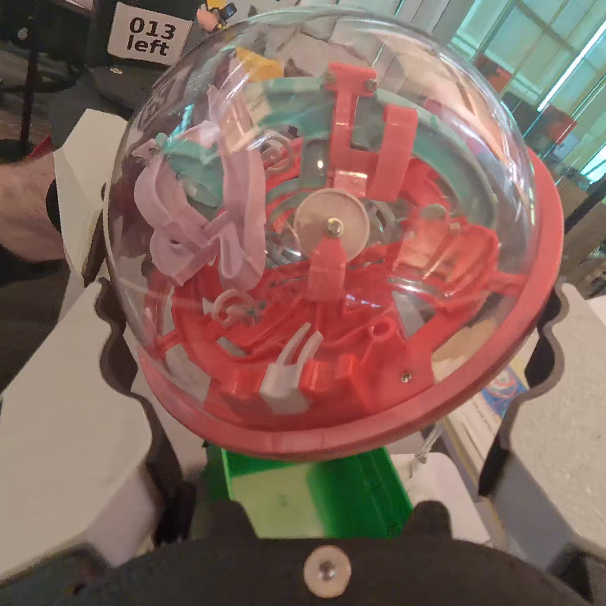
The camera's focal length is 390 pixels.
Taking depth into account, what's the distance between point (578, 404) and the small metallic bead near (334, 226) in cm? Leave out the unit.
6.8
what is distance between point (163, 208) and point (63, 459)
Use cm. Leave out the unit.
6.8
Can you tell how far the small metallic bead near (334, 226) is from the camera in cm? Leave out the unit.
10.4
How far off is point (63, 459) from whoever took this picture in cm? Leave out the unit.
7.0
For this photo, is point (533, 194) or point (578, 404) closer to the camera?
point (578, 404)
